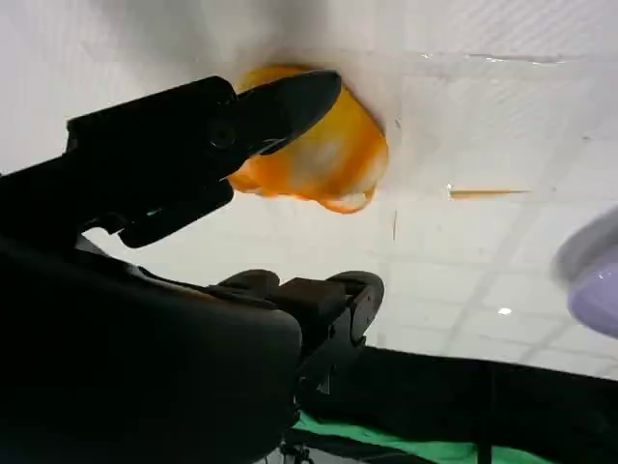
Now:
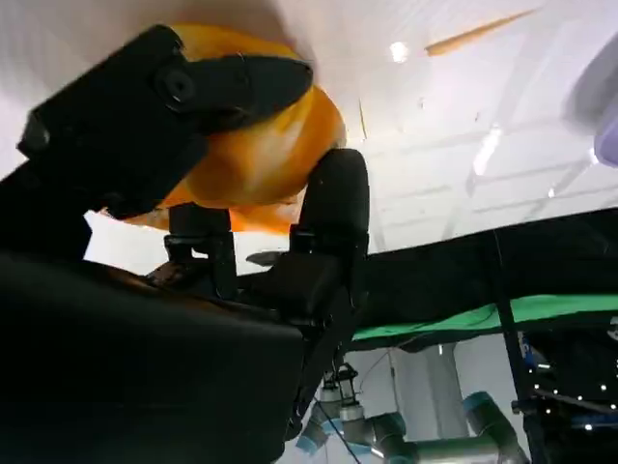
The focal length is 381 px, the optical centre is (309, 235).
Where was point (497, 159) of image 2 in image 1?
[495, 292]
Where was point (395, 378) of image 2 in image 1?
out of view
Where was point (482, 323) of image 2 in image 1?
[457, 461]
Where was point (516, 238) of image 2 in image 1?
[513, 384]
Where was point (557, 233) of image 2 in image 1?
[555, 394]
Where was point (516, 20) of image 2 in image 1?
[514, 194]
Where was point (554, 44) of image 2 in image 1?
[542, 218]
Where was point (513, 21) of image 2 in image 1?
[512, 194]
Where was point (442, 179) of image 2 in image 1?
[447, 294]
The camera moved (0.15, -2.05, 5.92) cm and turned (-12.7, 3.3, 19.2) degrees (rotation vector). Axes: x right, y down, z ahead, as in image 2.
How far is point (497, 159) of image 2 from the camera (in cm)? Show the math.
In image 1: (495, 292)
Lens distortion: small
Without the rotation = (495, 292) rotated by (12.7, -3.3, -19.2) degrees = (465, 149)
Shift in x = 465 - 497 = -32 px
Pixels from centre = 465 - 309 = 156 px
Depth = (focal length * move right - pixels from centre * move ahead) / shift = (381 * 0.15 - 156 * 5.92) / (-32) = (57.15 - 923.52) / (-32) = -866.37 / (-32) = 27.1 cm
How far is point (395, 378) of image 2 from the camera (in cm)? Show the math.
In image 1: out of view, so can't triangulate
Depth by eye: about 148.4 cm
